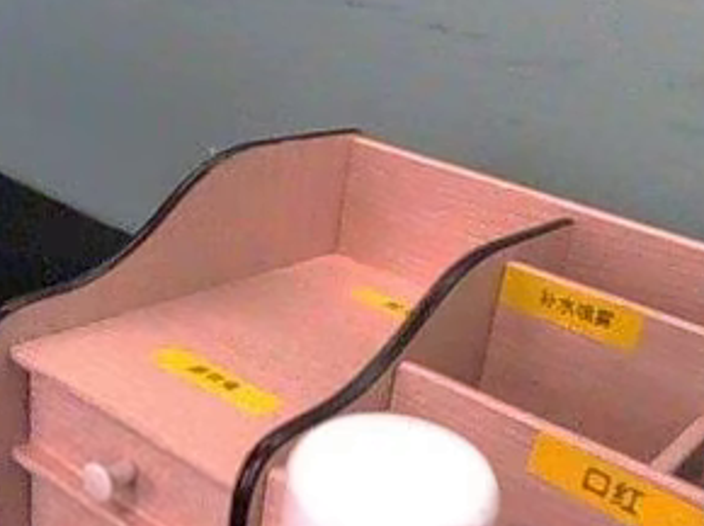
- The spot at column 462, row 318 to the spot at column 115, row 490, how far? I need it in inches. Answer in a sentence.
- The real-world distance between the spot at column 462, row 318 and the spot at column 115, row 490 is approximately 4.8 inches.
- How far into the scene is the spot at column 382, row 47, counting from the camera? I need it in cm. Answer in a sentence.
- The spot at column 382, row 47 sits 50.8 centimeters from the camera.
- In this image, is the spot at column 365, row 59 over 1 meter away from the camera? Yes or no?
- no
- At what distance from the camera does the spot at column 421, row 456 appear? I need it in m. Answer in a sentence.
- The spot at column 421, row 456 sits 0.156 meters from the camera.
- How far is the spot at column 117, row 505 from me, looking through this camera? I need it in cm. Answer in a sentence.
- Looking through the camera, the spot at column 117, row 505 is about 29.5 centimeters away.
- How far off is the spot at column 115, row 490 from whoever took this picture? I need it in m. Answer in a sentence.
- Seen from the camera, the spot at column 115, row 490 lies at a depth of 0.280 meters.
